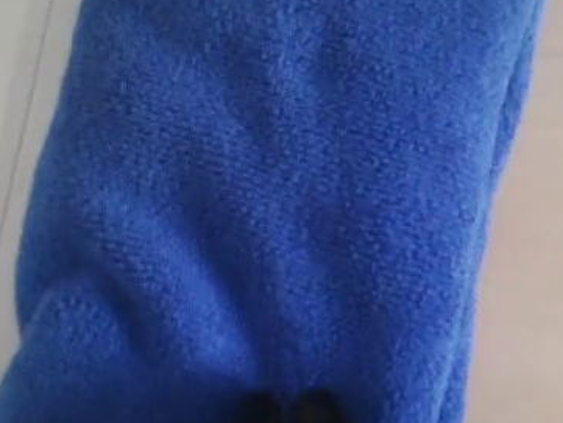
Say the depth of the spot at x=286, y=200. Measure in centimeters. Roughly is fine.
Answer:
That's 12 cm.
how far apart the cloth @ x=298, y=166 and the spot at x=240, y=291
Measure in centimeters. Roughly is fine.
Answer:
Looks like 2 cm.
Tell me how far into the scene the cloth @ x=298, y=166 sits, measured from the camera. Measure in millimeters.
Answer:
The cloth @ x=298, y=166 sits about 117 mm away.
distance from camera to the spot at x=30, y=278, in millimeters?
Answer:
Depth: 122 mm.
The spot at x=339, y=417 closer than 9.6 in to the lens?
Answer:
Yep
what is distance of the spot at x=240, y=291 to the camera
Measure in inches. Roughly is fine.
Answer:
It's about 5 in away.
